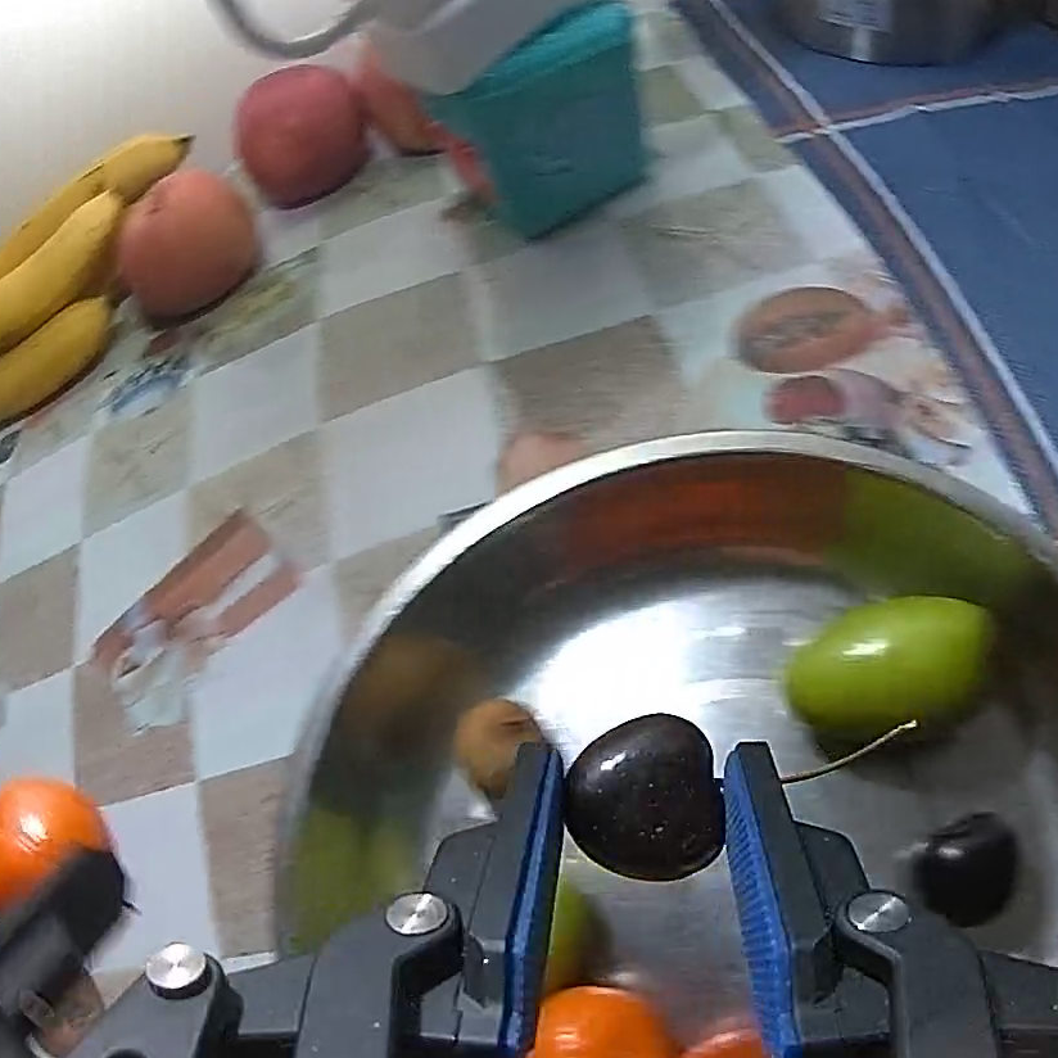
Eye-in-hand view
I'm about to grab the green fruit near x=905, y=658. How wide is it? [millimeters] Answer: 30 millimeters.
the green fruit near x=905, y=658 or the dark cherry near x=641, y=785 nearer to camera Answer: The dark cherry.
